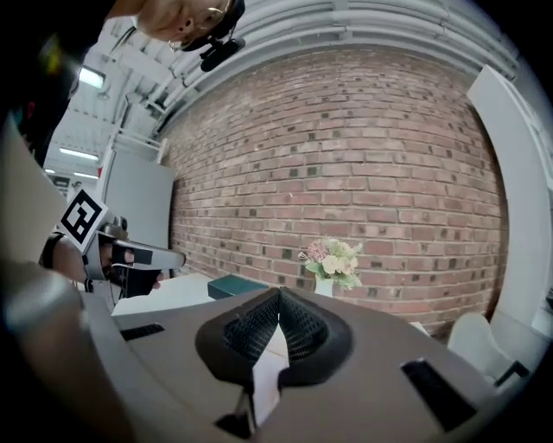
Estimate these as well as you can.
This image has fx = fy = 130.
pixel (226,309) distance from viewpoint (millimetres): 68
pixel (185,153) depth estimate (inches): 39.6
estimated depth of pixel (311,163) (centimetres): 54.2
